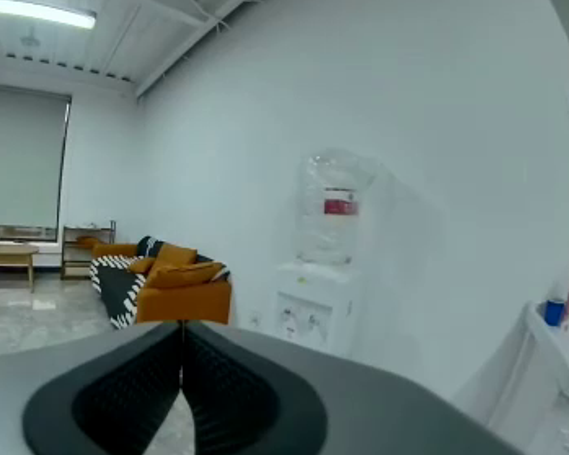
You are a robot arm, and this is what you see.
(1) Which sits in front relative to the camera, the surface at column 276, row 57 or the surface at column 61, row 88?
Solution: The surface at column 276, row 57.
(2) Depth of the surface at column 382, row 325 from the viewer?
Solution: 1.28 metres.
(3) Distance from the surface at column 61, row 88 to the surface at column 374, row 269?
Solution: 4.34 metres.
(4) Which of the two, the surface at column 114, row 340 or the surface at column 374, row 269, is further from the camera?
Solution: The surface at column 374, row 269.
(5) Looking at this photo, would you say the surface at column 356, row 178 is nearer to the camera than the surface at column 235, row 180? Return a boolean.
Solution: True
